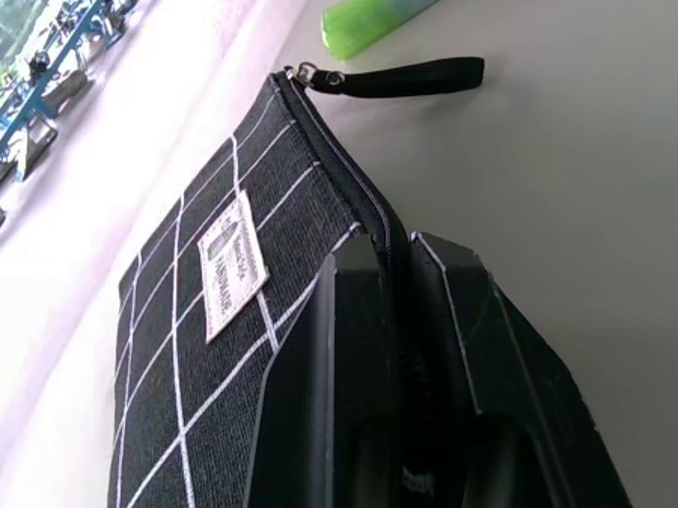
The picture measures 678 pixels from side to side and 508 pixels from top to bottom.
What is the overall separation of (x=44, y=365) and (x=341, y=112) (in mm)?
167

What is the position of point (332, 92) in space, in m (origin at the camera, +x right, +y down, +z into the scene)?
(-0.003, -0.059, 0.216)

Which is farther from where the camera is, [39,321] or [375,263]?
[39,321]

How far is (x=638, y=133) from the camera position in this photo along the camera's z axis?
14.7cm

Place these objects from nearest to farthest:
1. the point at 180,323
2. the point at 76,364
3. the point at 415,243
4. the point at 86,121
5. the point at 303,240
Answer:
the point at 415,243
the point at 303,240
the point at 180,323
the point at 76,364
the point at 86,121

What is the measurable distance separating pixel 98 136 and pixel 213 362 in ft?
0.912

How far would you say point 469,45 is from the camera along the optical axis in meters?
0.206

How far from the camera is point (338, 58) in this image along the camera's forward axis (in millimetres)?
251

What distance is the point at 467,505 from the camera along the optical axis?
0.068m

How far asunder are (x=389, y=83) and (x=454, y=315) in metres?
0.148

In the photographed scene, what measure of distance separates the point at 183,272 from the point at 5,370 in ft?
0.483

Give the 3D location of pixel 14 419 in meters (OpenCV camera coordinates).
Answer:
(-0.136, 0.069, 0.251)

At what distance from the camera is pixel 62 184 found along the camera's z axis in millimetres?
369

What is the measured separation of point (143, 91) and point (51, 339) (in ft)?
0.572

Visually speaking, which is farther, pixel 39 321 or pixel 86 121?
pixel 86 121

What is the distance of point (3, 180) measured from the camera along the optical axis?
1.449 feet

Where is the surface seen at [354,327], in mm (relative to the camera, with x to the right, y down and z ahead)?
(2, 9, 70)

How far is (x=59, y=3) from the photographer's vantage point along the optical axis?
526 mm

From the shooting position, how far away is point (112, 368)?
228 mm

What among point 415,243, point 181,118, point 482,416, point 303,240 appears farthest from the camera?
point 181,118

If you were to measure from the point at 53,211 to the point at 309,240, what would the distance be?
269 millimetres

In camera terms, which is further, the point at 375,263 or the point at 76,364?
the point at 76,364

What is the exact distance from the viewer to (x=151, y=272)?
211mm
